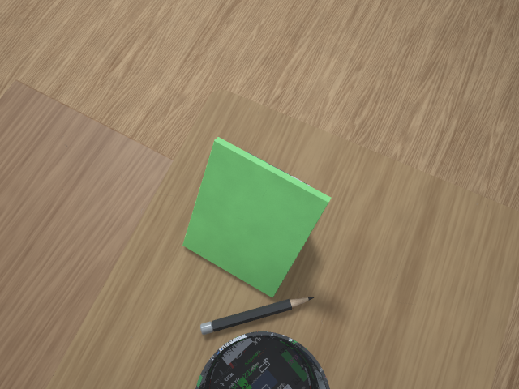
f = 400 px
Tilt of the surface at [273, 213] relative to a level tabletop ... 54 deg
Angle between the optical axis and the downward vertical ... 18 deg
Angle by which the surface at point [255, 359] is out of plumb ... 90 deg
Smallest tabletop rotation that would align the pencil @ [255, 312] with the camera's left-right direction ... 15 deg
